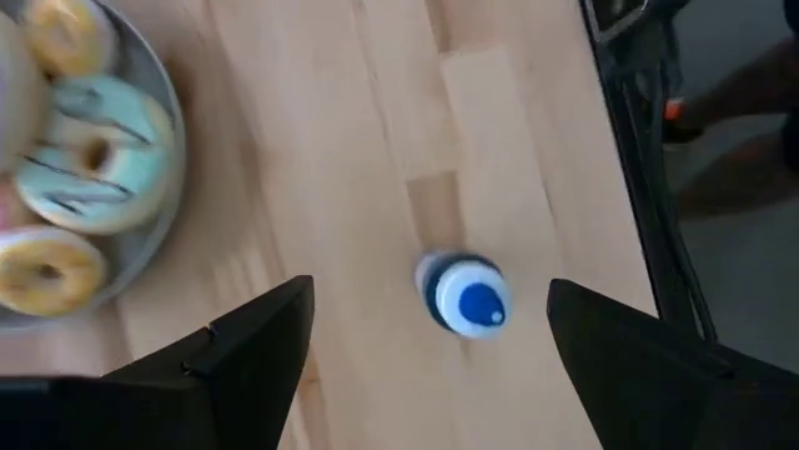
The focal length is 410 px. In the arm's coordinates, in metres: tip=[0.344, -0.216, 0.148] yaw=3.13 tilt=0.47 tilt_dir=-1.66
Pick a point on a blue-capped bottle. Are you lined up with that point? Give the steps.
Blue-capped bottle: pixel (462, 285)
Spot straight below the gripper: (411, 286)
Offset right in the image: about 0.013 m
Offset up in the image: about 0.003 m
Image right, in the arm's axes = (cos(yaw), sin(yaw)) = (cos(3.13), sin(3.13)) = (-1.000, 0.012)
Image up, in the arm's axes = (-sin(yaw), cos(yaw)) = (-0.012, -1.000)
Move = offset right * image right + offset up * image up = 0.013 * (-1.000, 0.012) + 0.003 * (-0.012, -1.000) = (-0.013, -0.003) m
New position = tip + move = (0.344, -0.216) + (-0.013, -0.003) = (0.331, -0.219) m
Distance to move = sqrt((-0.013)^2 + (-0.003)^2) = 0.013 m
Lined up (within 0.02 m)? 0.013 < 0.02, so yes
